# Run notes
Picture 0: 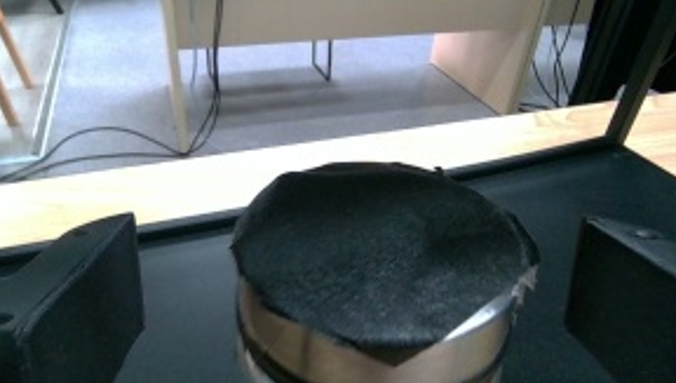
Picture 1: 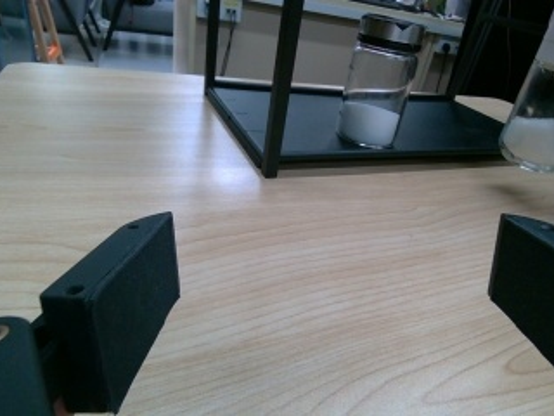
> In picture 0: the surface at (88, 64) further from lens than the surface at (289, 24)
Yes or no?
Yes.
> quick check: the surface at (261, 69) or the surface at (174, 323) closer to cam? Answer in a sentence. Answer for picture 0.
The surface at (261, 69) and the surface at (174, 323) differ in depth, and the closer of them is the surface at (174, 323).
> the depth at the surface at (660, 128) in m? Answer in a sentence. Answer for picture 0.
The surface at (660, 128) lies at roughly 0.41 m from the camera.
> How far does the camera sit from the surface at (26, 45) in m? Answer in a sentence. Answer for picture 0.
The z-distance from the camera to the surface at (26, 45) is 2.19 m.
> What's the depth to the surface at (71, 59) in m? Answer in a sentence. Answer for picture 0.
The range from the camera to the surface at (71, 59) is 2.09 m.
